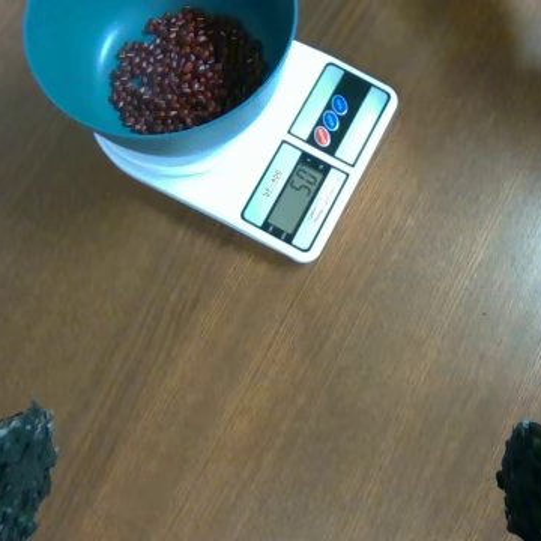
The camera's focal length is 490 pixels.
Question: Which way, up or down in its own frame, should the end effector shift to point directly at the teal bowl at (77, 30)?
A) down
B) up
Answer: B)

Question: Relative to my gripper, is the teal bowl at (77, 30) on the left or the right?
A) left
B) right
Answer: A)

